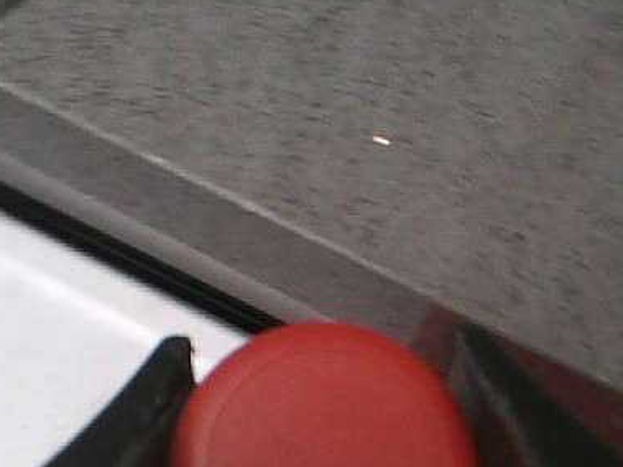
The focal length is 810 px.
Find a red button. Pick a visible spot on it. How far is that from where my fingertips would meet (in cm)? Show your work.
Where the fingertips would meet: pixel (336, 395), depth ≈ 11.7 cm
Red button: pixel (324, 457), depth ≈ 8.9 cm
Forward = object depth − fingertip depth = 8.9 − 11.7 = -2.8 cm
Right of the fingertips ≈ -0.2 cm
Down from the fingertips ≈ -0.1 cm
Distance = √(forward² + right² + down²) = √((-2.8)² + (-0.2)² + (-0.1)²) = 2.8 cm
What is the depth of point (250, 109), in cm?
32.9
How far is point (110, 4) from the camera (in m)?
0.355
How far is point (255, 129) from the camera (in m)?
0.322
